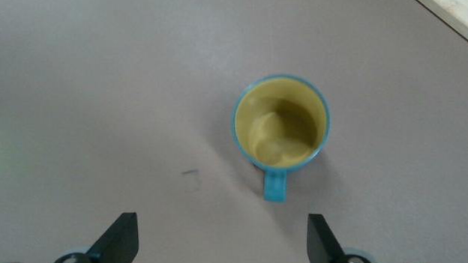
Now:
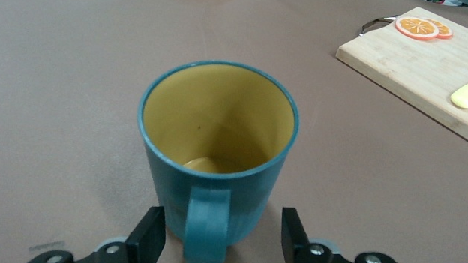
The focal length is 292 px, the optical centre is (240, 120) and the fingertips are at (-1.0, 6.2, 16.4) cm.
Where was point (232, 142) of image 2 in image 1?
[291, 106]
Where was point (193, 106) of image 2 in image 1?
[262, 95]
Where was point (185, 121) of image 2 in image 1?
[257, 103]
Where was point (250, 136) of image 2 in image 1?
[303, 108]
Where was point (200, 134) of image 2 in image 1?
[268, 104]
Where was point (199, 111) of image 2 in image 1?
[267, 96]
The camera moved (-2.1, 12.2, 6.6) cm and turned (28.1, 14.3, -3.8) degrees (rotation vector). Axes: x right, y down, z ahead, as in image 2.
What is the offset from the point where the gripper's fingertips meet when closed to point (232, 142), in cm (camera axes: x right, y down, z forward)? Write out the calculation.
Same point in image 1: (291, 106)
Lens distortion: small
With the camera's turn undone = (291, 106) rotated by (-28.1, -14.3, 3.8) degrees = (213, 260)
Parallax in y = 260 − 142 = 118 px
Pixels from centre = 260 − 120 = 140 px
Depth = (focal length × move down − pixels from centre × move ahead) ÷ parallax = (292 × 12.2 − 140 × 6.6) ÷ 118 = (3562.4 − 924) ÷ 118 = 2638.4 ÷ 118 = 22.4 cm
Right of the camera = (x − centre x) × depth ÷ focal length = (232 − 240) × 22.4 ÷ 292 = -0.6 cm
Down from the camera = (y − centre y) × depth ÷ focal length = (142 − 120) × 22.4 ÷ 292 = 1.7 cm
Offset = (right, down, depth) − fingertips = (-0.6, 1.7, 22.4) − (-1.0, 6.2, 16.4) = (0.4, -4.5, 6.0) cm
Would the fingertips close on that exact spot? no
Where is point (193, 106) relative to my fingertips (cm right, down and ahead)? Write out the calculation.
Same point in image 1: (262, 95)
Lens distortion: small
With the camera's turn undone = (262, 95) rotated by (-28.1, -14.3, 3.8) degrees = (182, 246)
Parallax in y = 246 − 106 = 140 px
Pixels from centre = 246 − 120 = 126 px
Depth = (focal length × move down − pixels from centre × move ahead) ÷ parallax = (292 × 12.2 − 126 × 6.6) ÷ 140 = (3562.4 − 831.6) ÷ 140 = 2730.8 ÷ 140 = 19.5 cm
Right of the camera = (x − centre x) × depth ÷ focal length = (193 − 240) × 19.5 ÷ 292 = -3.1 cm
Down from the camera = (y − centre y) × depth ÷ focal length = (106 − 120) × 19.5 ÷ 292 = -0.9 cm
Offset = (right, down, depth) − fingertips = (-3.1, -0.9, 19.5) − (-1.0, 6.2, 16.4) = (-2.1, -7.1, 3.1) cm
Would the fingertips close on that exact spot? no
